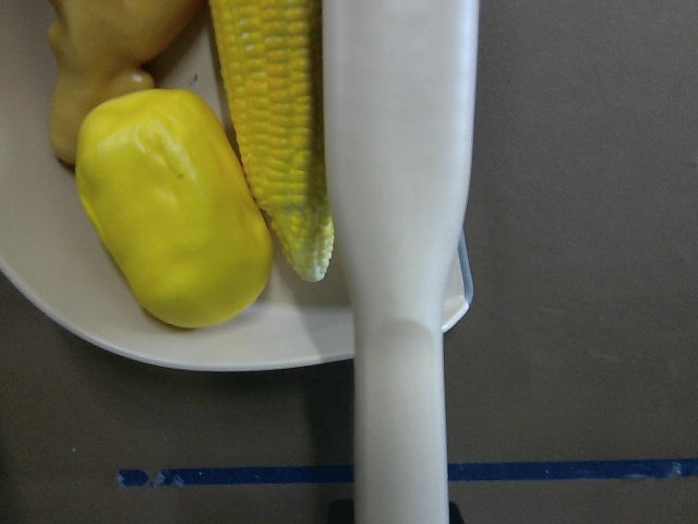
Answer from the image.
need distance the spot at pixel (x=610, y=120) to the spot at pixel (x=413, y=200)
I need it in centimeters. Roughly 13.3 centimetres
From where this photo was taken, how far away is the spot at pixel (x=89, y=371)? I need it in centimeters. Roughly 26.5 centimetres
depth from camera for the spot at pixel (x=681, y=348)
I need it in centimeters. Roughly 23.2 centimetres
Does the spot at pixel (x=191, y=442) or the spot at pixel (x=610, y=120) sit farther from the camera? The spot at pixel (x=191, y=442)
